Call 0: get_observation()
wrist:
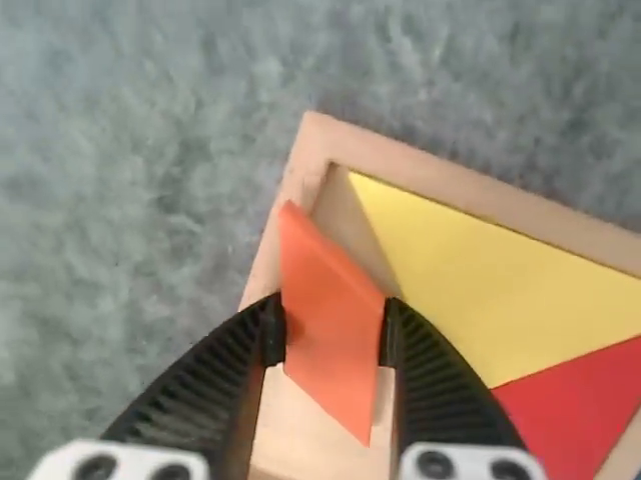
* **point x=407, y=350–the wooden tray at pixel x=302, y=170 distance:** 5.2cm
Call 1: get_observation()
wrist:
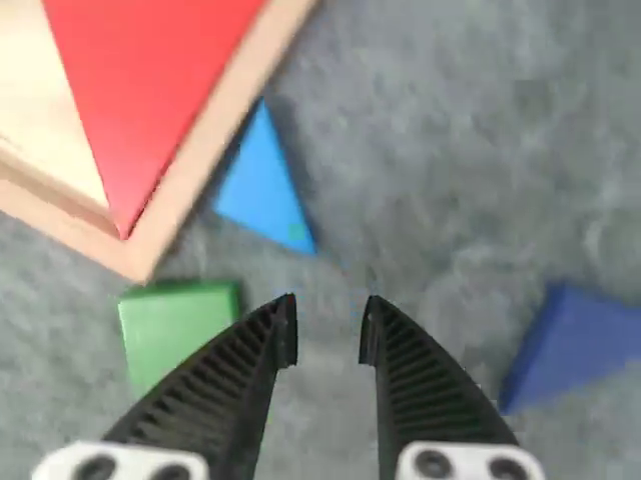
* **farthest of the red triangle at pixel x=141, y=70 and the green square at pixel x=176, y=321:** the green square
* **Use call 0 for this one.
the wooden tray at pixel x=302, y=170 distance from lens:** 11.8cm
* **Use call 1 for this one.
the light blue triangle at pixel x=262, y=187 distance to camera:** 13.3cm
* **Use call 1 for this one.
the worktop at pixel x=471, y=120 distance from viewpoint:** 14.1cm
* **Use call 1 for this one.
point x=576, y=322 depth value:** 14.9cm
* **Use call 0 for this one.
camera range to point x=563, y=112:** 12.0cm
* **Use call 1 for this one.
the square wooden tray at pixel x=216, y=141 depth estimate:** 12.8cm
